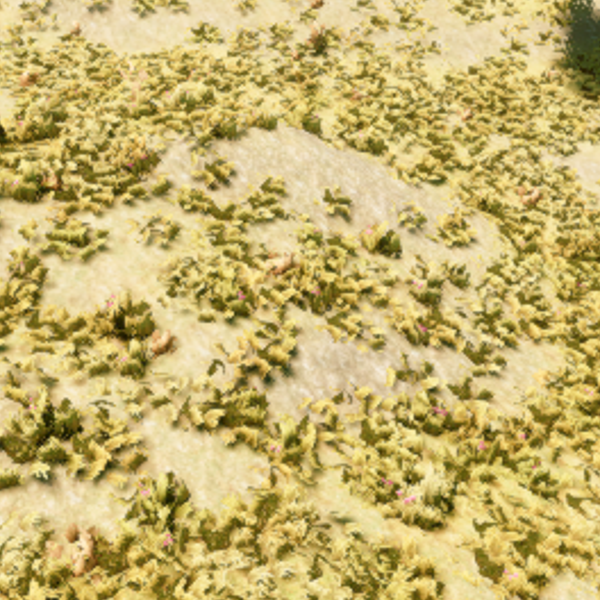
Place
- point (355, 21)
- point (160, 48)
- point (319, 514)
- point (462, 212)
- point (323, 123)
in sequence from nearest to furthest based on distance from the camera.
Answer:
point (319, 514), point (462, 212), point (323, 123), point (160, 48), point (355, 21)

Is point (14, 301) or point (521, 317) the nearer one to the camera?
point (14, 301)

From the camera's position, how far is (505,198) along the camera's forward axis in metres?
15.1

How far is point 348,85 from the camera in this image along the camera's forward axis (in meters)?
16.5

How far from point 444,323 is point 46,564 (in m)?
6.75

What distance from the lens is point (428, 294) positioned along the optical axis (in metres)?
11.3

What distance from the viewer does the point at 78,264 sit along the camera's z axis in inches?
371

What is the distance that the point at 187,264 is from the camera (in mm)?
9872

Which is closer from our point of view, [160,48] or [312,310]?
[312,310]

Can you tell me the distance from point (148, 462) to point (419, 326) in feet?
15.0

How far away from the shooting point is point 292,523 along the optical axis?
7.20 metres

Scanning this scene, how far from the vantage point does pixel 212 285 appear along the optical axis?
377 inches

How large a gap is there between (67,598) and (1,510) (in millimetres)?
1376

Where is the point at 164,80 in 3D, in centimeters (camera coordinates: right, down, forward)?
(-284, -447, 1496)

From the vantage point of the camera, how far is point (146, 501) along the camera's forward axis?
688cm

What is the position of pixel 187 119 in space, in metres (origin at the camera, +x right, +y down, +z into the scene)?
(-1.95, -3.03, 12.32)

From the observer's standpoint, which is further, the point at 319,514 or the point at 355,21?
the point at 355,21

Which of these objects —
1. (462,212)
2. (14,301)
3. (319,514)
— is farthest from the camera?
(462,212)

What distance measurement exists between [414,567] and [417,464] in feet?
5.33

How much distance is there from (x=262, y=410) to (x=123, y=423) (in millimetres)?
1594

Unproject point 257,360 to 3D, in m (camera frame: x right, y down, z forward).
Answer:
(-0.54, 0.75, 8.79)

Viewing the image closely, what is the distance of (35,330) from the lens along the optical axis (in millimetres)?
8469

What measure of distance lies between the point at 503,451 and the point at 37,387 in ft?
18.4
